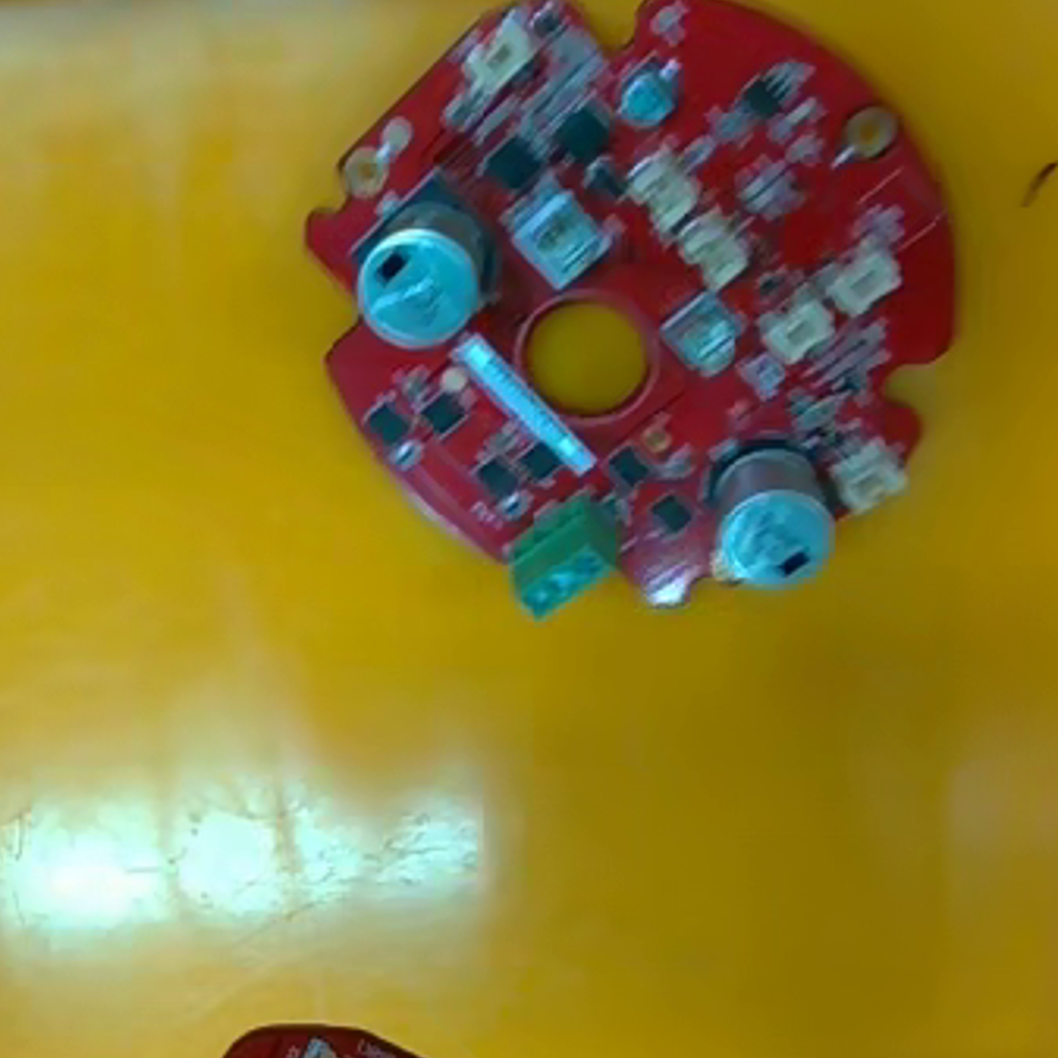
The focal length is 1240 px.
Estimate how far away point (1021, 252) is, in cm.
18.4
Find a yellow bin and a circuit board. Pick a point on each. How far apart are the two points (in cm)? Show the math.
Yellow bin: pixel (67, 623), depth ~ 21.6 cm
Circuit board: pixel (764, 233), depth ~ 17.2 cm
Gap in the image plane ~ 12.5 cm
Depth gap = 21.6 - 17.2 = 4.4 cm
Distance = sqrt(gap in the image plane**2 + depth gap**2) = sqrt(12.5**2 + 4.4**2) = 13.3 cm
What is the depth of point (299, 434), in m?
0.200
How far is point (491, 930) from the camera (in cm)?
24.0
